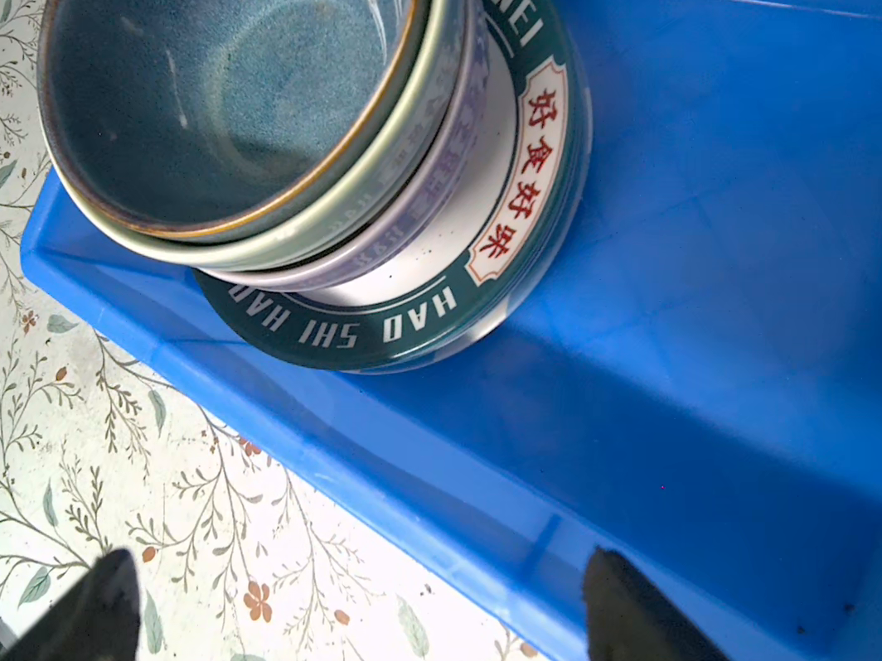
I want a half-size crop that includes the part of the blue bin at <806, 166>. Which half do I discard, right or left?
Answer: left
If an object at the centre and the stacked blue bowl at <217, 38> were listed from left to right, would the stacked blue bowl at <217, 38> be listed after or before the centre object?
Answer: before
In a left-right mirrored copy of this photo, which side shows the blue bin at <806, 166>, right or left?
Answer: left
